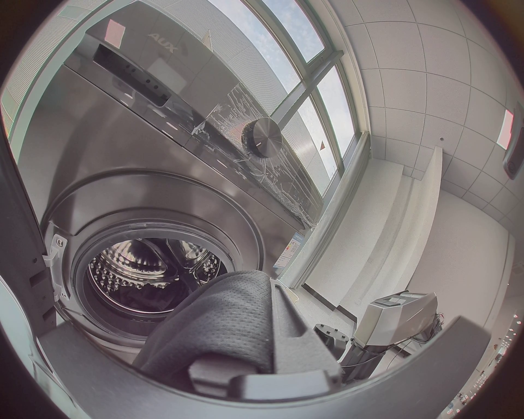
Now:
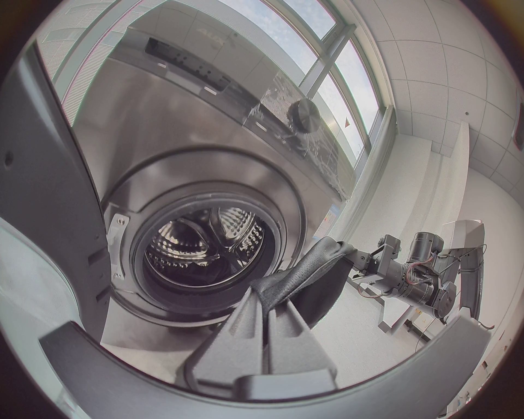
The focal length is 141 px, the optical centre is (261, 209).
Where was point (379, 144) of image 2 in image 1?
[352, 167]
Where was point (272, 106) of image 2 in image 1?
[222, 125]
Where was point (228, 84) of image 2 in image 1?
[168, 100]
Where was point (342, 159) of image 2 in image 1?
[307, 186]
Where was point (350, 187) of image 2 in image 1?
[316, 214]
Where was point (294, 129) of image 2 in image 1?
[248, 152]
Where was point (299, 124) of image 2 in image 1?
[254, 148]
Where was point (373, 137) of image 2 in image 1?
[347, 160]
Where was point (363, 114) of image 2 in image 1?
[339, 138]
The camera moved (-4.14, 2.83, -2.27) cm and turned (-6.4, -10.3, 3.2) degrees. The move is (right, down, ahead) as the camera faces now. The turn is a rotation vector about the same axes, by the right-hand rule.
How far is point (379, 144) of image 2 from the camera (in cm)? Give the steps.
Match in image 1: (352, 167)
Lens distortion: too large to triangulate
Depth by eye ~ 150.2 cm
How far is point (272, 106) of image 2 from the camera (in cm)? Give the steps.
Match in image 1: (222, 125)
Lens distortion: too large to triangulate
Depth by eye ~ 17.1 cm
